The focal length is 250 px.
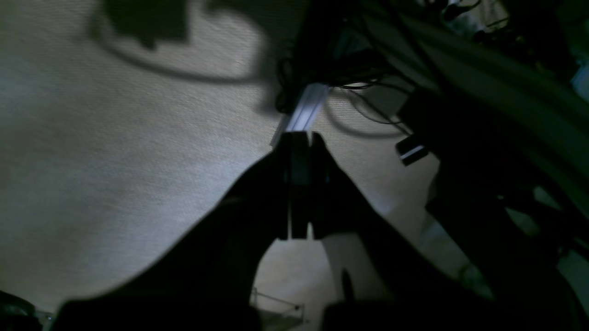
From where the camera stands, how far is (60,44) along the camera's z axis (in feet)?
1.23

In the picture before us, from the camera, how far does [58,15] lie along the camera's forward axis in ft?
1.16
